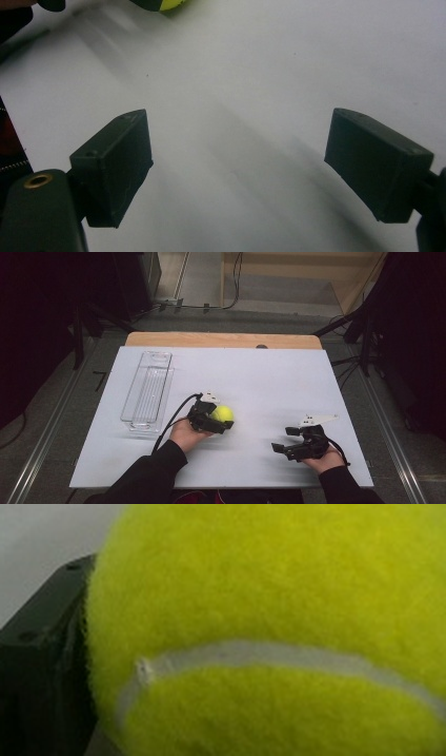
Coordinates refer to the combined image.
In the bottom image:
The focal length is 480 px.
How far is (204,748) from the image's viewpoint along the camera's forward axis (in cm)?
5.0

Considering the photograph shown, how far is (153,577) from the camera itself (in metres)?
0.05

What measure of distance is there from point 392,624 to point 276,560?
1.3 centimetres

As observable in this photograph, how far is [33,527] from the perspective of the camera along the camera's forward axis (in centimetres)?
11.6

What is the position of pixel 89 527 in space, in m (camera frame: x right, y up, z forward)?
(-0.034, 0.026, 0.119)

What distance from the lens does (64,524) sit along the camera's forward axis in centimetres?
11.8

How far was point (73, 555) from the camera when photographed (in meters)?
0.12

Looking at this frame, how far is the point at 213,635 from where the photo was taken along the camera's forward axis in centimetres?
4.7

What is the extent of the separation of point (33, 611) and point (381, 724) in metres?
0.06

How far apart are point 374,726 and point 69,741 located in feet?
0.15

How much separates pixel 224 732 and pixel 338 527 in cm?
2.3

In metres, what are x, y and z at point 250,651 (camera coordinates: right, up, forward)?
(0.003, -0.002, 0.046)

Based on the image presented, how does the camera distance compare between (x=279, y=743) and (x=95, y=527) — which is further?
(x=95, y=527)

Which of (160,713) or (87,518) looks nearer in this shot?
(160,713)

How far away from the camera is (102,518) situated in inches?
4.74

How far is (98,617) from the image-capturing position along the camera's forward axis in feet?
0.19

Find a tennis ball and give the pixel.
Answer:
[294,635]
